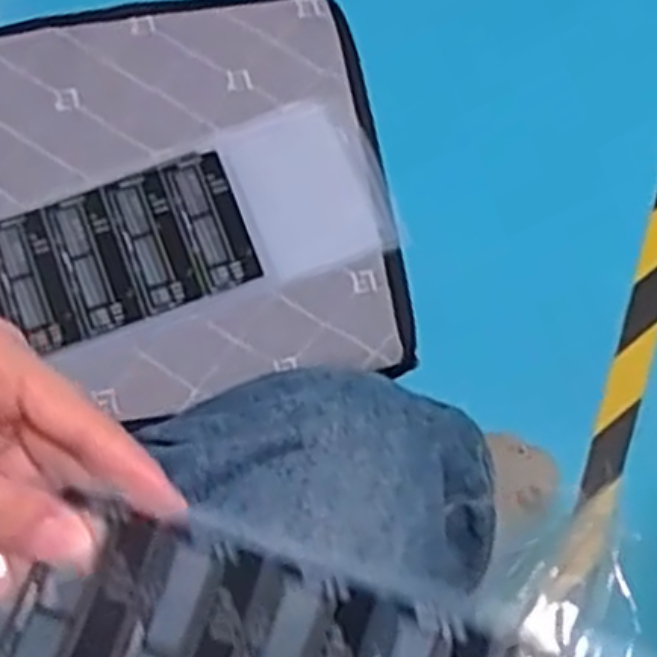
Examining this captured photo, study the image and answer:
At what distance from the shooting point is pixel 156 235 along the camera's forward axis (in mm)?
655

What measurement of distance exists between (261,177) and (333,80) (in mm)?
83

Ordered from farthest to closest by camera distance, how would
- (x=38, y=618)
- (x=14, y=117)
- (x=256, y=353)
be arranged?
(x=14, y=117)
(x=256, y=353)
(x=38, y=618)

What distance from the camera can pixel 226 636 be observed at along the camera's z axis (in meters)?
0.326

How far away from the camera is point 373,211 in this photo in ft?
2.173

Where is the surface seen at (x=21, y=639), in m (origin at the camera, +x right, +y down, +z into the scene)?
(-0.093, 0.095, 0.340)

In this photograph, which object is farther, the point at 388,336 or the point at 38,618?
the point at 388,336

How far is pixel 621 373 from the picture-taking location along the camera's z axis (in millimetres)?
1083

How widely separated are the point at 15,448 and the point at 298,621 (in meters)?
0.113

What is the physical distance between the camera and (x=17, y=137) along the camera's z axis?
688 millimetres

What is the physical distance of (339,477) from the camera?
0.443 m

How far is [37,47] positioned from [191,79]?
0.097 metres

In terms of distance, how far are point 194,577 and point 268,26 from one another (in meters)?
0.460

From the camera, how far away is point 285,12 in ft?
2.316

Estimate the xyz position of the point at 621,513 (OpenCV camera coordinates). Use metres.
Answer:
(0.278, 0.176, 1.009)

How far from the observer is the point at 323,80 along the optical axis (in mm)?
697

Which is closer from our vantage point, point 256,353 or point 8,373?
point 8,373

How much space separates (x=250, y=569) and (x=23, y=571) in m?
0.072

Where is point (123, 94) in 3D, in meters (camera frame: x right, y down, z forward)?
(-0.126, -0.145, 0.698)

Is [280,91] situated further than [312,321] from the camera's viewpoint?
Yes

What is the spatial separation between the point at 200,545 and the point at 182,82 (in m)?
0.426

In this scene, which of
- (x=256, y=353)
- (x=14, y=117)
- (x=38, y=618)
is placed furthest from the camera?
(x=14, y=117)

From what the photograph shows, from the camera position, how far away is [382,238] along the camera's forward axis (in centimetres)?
65.5
